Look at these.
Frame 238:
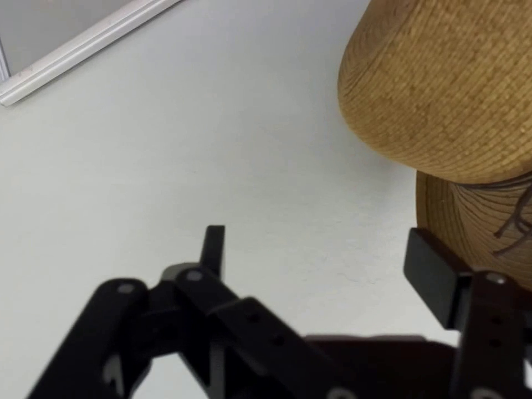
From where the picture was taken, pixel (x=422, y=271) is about six inches away.
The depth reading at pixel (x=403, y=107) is seven inches.
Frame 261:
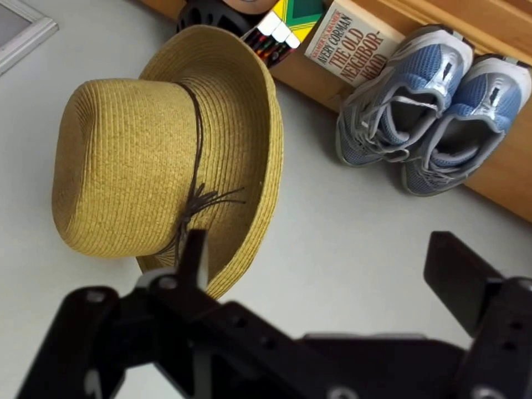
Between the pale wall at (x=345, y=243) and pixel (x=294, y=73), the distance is twelve inches.
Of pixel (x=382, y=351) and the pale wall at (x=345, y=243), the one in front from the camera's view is pixel (x=382, y=351).
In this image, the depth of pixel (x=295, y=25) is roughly twenty-two inches.
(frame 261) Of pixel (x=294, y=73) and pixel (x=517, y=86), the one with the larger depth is pixel (x=294, y=73).
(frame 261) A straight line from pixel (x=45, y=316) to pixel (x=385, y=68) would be twenty-two inches long.
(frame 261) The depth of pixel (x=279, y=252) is twenty-five inches.
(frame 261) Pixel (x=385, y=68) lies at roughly twenty-two inches from the camera.
